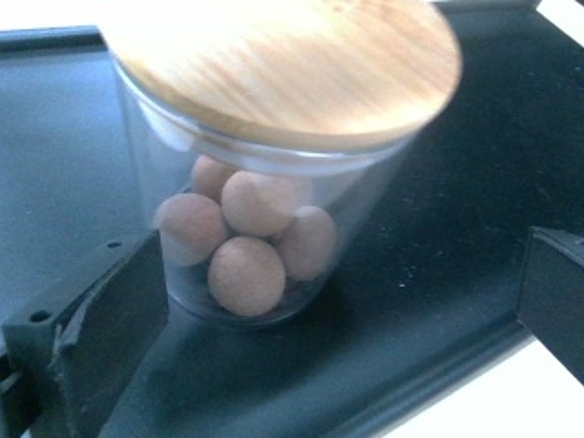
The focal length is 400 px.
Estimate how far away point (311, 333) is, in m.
0.131
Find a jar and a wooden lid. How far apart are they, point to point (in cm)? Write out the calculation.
Jar: at (281, 92), depth ≈ 6.0 cm
Wooden lid: at (309, 75), depth ≈ 6.3 cm
Difference across the image ≈ 0.6 cm
Depth difference = 6.3 - 6.0 = 0.3 cm
Total distance = sqrt(difference across the image^2 + depth difference^2) = sqrt(0.6^2 + 0.3^2) = 0.7 cm
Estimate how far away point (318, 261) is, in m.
0.111
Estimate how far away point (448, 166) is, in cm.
18.9
